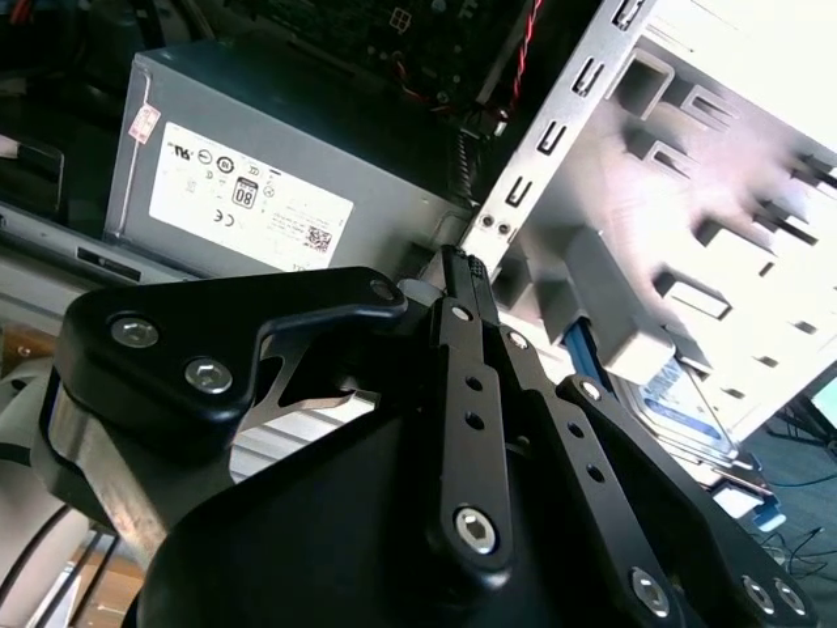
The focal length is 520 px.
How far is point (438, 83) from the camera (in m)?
0.31
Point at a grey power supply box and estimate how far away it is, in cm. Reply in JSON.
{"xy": [259, 164], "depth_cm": 20.4}
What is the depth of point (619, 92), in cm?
32.2
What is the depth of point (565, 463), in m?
0.08
